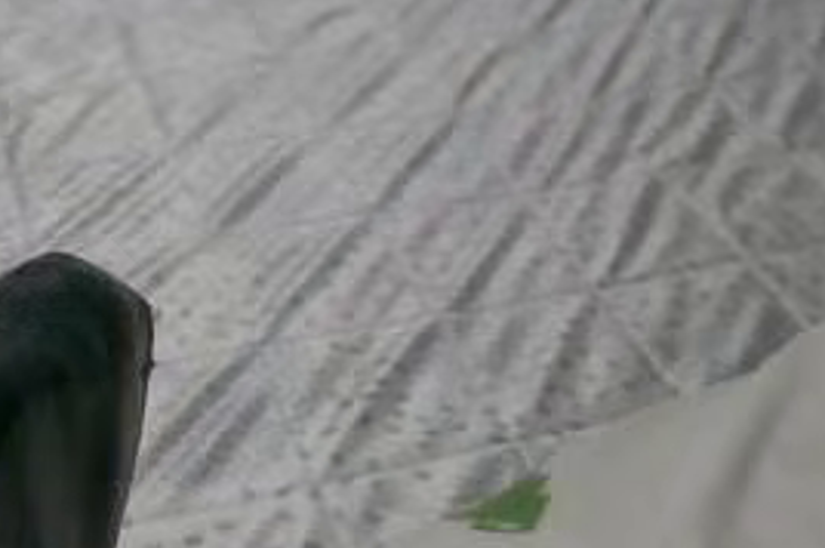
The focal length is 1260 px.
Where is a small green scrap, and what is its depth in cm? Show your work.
Location: (509, 503)
Edges: (482, 529), (549, 490)
Apparent size = √((549 - 482)² + (529 - 490)²) = 78 px
True size ≈ 2.7 cm
Distance = focal length × true size / apparent size = 1260 × 2.7 / 78 = 43.6 cm
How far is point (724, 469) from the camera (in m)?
0.404
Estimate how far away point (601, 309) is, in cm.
69.4
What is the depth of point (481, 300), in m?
0.695
